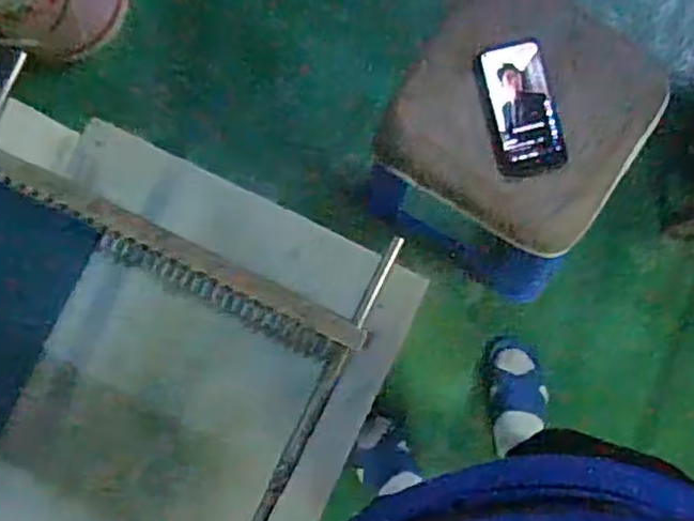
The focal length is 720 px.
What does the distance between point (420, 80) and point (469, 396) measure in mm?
626

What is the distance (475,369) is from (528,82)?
23.70 inches

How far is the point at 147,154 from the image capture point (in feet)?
3.065

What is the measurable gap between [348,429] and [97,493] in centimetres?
31.2

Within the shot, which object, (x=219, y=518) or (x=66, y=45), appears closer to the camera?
(x=219, y=518)

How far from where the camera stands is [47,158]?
863mm

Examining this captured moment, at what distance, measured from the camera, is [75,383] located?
0.902m

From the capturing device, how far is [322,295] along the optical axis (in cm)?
82.2

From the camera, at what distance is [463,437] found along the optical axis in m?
1.329

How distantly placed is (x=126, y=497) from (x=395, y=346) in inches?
14.76

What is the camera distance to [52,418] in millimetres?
896

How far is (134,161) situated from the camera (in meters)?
0.931

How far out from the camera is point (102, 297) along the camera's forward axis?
900 millimetres

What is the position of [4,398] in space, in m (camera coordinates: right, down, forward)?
(-0.375, 0.154, 0.829)

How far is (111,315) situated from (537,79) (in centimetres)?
60.3

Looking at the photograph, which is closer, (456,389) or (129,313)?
(129,313)

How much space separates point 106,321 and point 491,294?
69.5 centimetres

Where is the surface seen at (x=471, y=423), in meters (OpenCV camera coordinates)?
(0.235, 0.307, 1.330)

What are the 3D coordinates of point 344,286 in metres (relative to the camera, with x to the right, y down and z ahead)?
(-0.001, 0.030, 0.818)

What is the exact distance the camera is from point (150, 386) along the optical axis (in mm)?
902

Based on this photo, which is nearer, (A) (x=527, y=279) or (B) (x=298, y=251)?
(B) (x=298, y=251)
